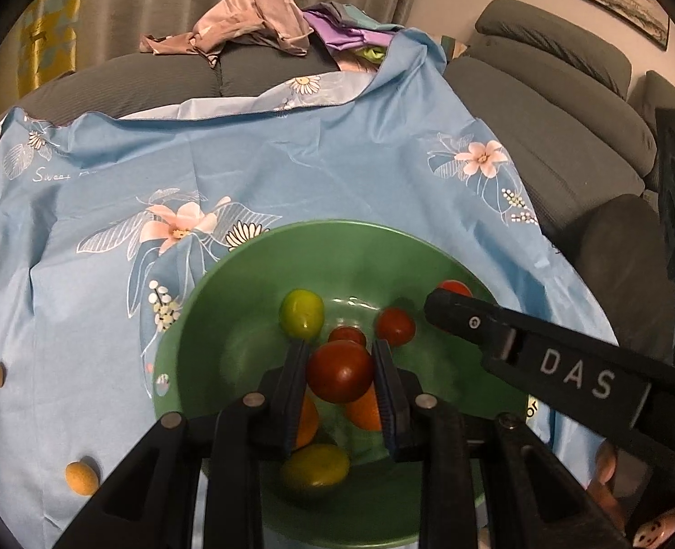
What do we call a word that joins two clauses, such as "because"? A word that joins two clauses is called a conjunction.
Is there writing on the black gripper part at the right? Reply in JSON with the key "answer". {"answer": "yes"}
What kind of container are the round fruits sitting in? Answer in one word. Bowl
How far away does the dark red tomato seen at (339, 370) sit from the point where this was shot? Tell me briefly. Depth: 10.6 cm.
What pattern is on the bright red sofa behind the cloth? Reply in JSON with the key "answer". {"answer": "The sofa is not bright red; it is dark grey."}
